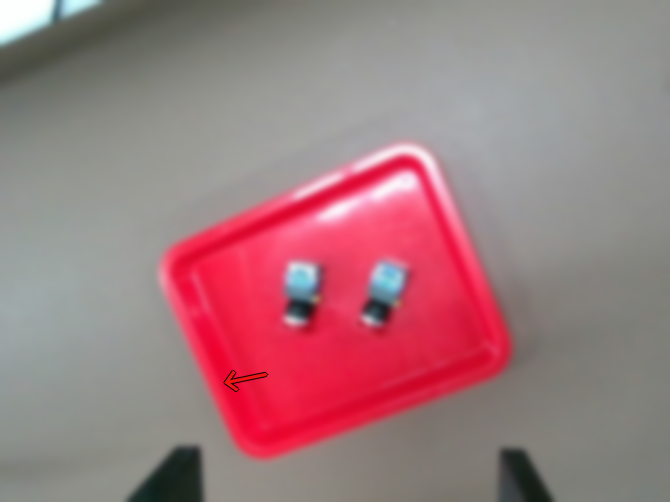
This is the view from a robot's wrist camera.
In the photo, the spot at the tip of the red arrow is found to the left of the gripper.
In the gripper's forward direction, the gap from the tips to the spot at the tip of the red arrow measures forty centimetres.
